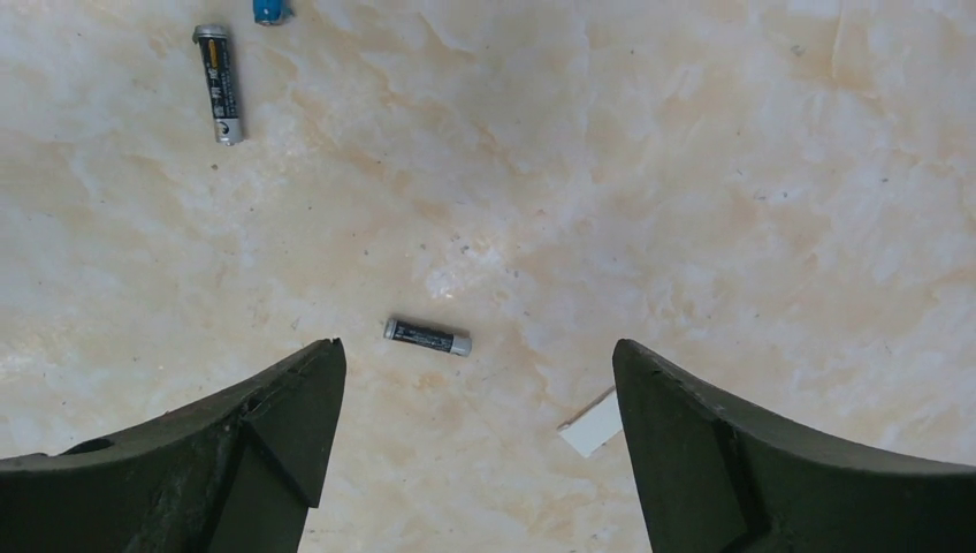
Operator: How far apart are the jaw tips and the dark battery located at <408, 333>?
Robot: 0.099 m.
